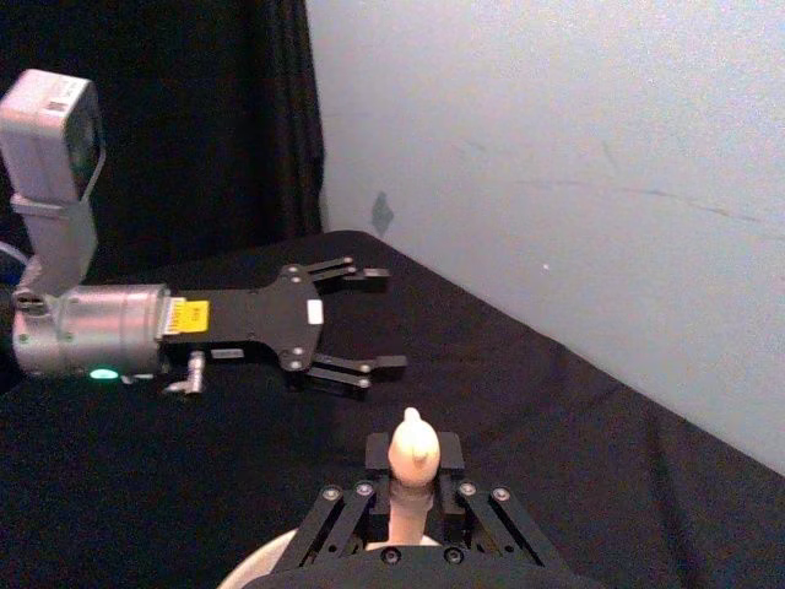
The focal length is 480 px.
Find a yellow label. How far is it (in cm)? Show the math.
Location: (185, 317)
Opposite edges: (169, 315), (208, 320)
Size in pixels = sqrt((208 - 169)**2 + (320 - 315)**2) = 39 px
Physical size ~ 2.4 cm
Distance from the camera = focal length * physical size / size in pixels = 480 * 2.4 / 39 = 29.5 cm
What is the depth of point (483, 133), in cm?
53.5
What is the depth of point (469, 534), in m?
0.13
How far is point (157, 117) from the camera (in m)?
0.79
